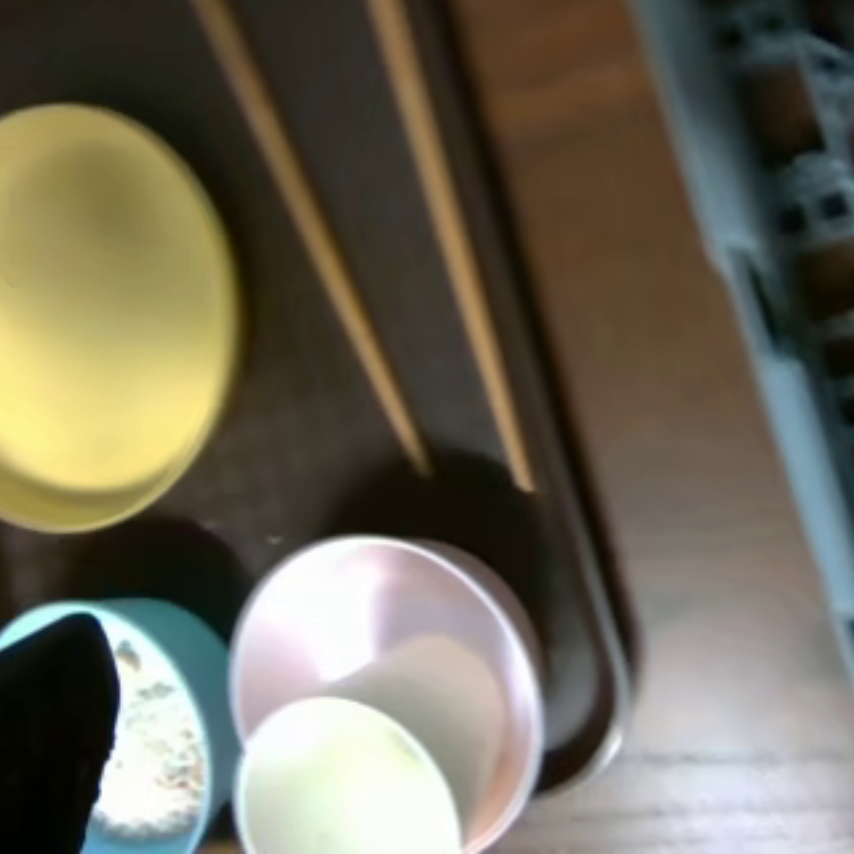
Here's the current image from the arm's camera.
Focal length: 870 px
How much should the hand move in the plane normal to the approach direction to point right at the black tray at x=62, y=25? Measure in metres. It's 0.211 m left and 0.051 m up in the gripper's frame.
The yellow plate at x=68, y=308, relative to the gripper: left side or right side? Hmm, left.
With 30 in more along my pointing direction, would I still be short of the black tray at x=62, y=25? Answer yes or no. No
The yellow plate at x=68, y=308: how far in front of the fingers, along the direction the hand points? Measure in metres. 0.296 m.
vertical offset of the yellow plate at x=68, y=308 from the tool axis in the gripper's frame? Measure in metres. You'd move 0.067 m down.
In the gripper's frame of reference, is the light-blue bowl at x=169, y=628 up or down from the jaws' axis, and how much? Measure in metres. Move the gripper 0.174 m down.
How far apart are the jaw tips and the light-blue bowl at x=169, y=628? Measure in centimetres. It's 30.8 cm.
